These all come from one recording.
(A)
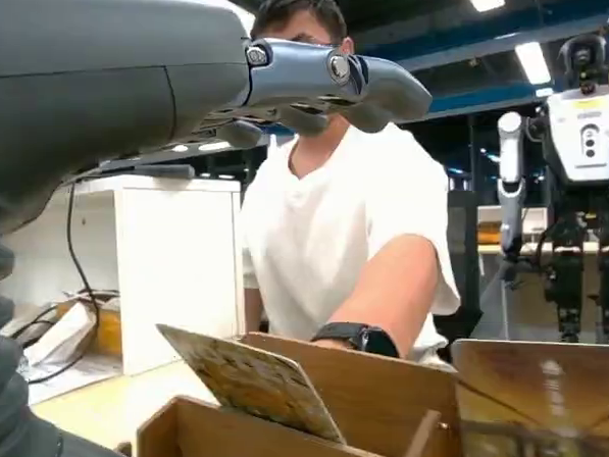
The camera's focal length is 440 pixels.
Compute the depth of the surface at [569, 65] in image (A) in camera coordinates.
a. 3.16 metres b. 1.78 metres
b.
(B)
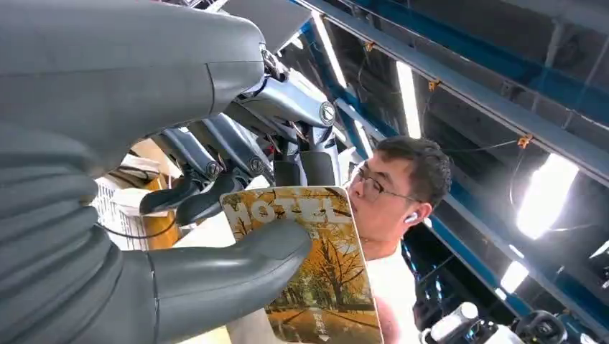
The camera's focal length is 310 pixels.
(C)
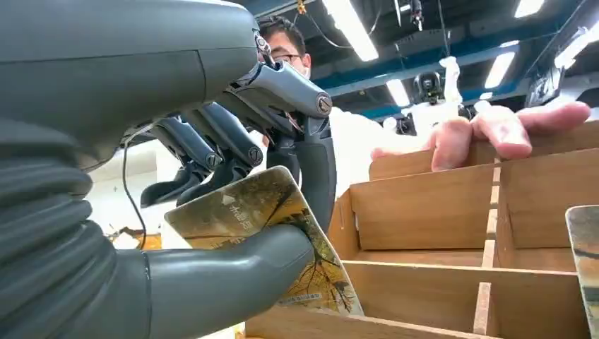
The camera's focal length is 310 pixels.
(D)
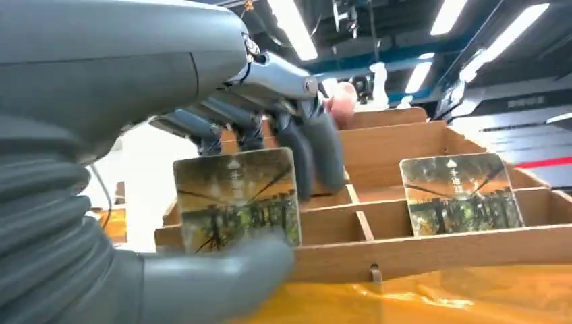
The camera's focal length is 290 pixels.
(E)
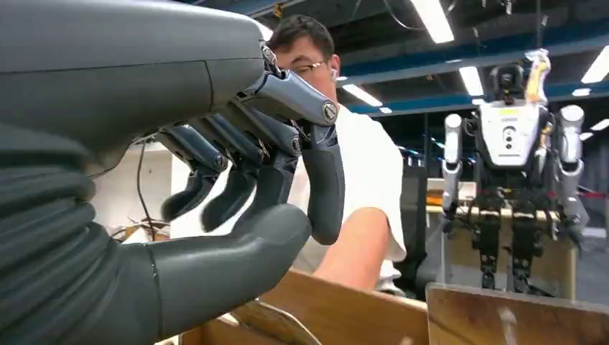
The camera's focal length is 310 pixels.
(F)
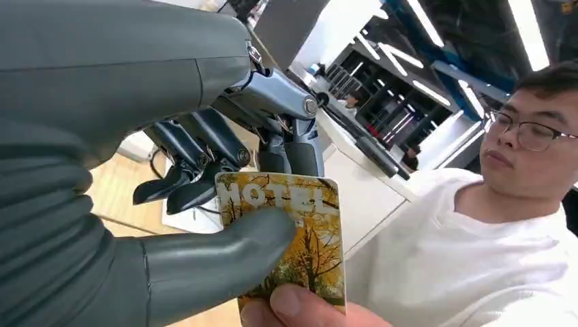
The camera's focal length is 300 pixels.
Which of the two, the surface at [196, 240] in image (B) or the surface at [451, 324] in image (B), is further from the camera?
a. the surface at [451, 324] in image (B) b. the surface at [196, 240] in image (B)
a.
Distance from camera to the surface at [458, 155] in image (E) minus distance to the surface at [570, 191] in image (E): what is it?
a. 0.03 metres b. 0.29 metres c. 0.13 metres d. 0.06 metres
b.
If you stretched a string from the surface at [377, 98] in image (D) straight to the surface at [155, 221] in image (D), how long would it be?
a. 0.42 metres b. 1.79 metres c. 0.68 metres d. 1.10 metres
b.
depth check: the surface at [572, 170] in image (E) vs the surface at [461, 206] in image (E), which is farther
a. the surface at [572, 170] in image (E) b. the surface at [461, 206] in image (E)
b.
